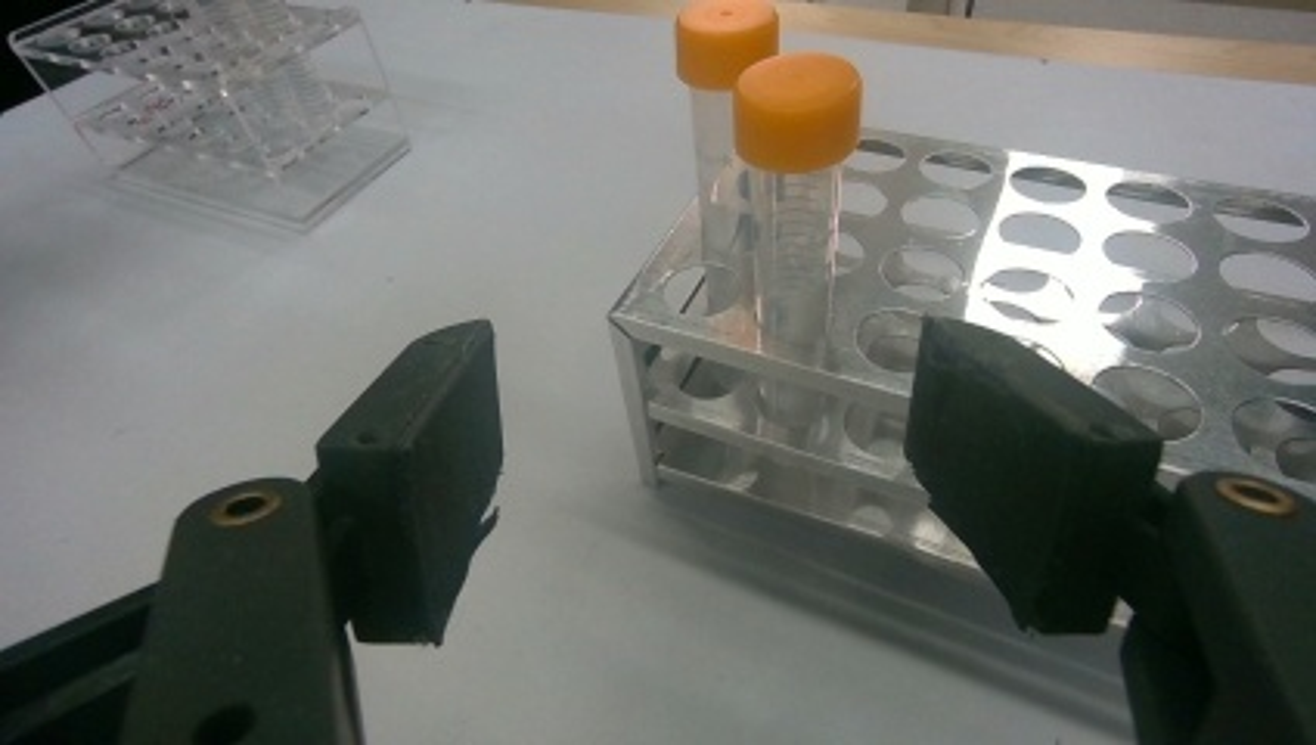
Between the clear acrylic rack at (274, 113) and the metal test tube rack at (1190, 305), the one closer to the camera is the metal test tube rack.
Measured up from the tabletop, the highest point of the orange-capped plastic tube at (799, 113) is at 130 mm.
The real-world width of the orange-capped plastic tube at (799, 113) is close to 19 mm.
